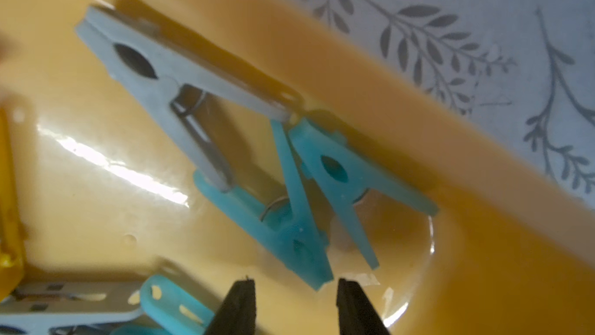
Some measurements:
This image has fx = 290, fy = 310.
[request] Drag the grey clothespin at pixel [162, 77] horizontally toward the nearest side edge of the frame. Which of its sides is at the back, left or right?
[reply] right
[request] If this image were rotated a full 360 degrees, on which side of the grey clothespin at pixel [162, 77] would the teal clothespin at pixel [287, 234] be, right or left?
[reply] right
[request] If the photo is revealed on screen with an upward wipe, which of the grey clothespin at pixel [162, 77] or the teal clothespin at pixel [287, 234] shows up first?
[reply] the teal clothespin
